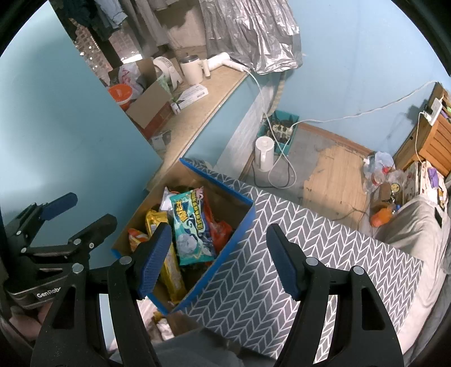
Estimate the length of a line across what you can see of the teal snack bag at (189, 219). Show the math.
Actual size: about 14.9 cm
Opposite edges: (184, 192), (198, 262)
Apparent size = sqrt((198 - 184)^2 + (262 - 192)^2) = 71 px
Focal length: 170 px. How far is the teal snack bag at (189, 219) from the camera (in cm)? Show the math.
Depth = focal length * actual size / apparent size = 170 * 14.9 / 71 = 35.7 cm
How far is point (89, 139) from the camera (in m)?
0.292
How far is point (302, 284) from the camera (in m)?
0.065
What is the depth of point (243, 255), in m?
0.386
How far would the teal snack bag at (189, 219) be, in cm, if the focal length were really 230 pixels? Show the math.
Depth = focal length * actual size / apparent size = 230 * 14.9 / 71 = 48.3 cm
